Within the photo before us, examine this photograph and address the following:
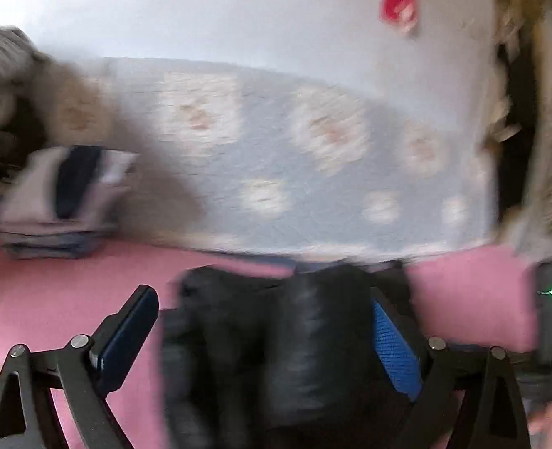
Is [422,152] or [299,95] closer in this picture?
[299,95]

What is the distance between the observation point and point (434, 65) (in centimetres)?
60.2

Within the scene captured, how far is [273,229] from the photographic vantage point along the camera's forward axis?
536 mm

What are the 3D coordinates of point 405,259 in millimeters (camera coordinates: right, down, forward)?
(343, 92, 613)

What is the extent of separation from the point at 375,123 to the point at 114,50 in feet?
2.232

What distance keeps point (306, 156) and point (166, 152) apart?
1.010 ft

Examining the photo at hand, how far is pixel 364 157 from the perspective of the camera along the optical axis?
0.586 metres

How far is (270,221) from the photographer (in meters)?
0.541

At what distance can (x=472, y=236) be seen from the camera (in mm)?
704

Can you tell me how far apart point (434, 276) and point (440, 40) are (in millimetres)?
756

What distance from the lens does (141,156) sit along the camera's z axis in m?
0.486

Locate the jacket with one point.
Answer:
[298,374]

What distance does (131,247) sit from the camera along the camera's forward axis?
39.2 cm

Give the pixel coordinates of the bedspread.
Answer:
(28, 291)

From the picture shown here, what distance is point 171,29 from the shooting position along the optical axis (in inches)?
18.04

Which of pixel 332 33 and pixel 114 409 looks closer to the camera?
pixel 114 409

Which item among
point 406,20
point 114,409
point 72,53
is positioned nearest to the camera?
point 114,409

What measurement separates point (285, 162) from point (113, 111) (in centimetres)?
41.1

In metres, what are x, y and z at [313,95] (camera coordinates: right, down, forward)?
(0.090, -0.292, 0.531)
